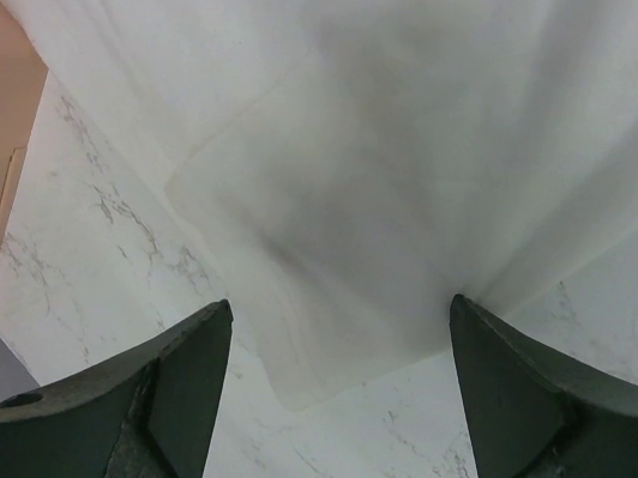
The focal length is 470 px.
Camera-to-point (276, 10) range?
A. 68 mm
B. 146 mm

B

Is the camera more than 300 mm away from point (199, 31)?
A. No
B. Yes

A

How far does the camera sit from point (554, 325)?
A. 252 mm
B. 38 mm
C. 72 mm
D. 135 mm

D

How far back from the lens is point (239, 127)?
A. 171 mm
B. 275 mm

A

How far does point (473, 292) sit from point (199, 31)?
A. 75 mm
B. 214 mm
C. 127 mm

C

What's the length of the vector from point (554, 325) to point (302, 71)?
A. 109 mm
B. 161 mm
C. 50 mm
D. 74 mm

A

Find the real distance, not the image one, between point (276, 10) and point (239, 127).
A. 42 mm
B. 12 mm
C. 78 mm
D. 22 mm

A

